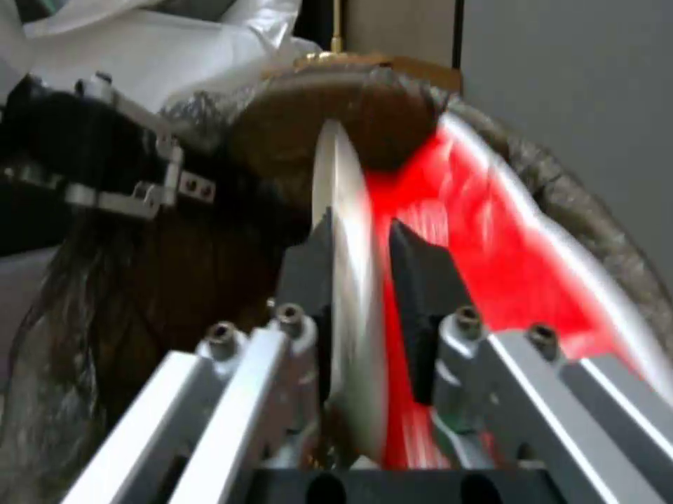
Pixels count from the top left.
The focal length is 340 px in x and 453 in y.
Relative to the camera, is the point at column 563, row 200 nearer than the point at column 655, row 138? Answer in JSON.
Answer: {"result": true}
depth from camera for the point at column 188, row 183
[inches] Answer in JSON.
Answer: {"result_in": 7.9}
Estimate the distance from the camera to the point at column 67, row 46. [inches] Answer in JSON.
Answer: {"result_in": 22.7}
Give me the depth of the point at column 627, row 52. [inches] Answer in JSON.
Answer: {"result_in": 23.6}
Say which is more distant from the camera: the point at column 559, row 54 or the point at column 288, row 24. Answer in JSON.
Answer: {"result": "point at column 288, row 24"}
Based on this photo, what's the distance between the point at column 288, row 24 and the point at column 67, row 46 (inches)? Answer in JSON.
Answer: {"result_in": 20.1}
